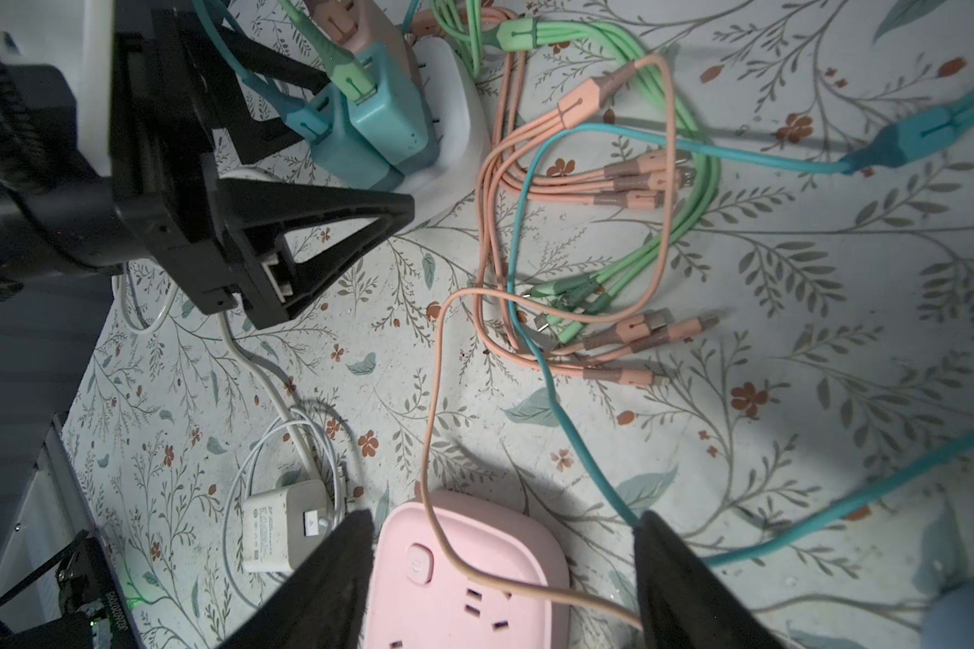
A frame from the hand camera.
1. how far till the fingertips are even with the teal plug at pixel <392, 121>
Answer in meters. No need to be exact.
Approximately 0.15m.
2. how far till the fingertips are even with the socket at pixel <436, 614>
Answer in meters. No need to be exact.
Approximately 0.03m.
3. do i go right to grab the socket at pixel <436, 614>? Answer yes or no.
No
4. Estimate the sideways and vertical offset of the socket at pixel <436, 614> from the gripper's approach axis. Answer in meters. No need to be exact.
It's 0.03m to the left and 0.11m down.
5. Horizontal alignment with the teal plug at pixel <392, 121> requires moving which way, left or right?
Pretty sure it's left.
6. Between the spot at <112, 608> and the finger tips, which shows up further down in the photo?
In the photo, the spot at <112, 608> appears further down.
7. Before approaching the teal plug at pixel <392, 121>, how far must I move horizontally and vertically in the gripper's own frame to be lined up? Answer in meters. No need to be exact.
Shift 0.05m to the left and 0.09m up.
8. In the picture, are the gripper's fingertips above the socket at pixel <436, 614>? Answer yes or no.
Yes.
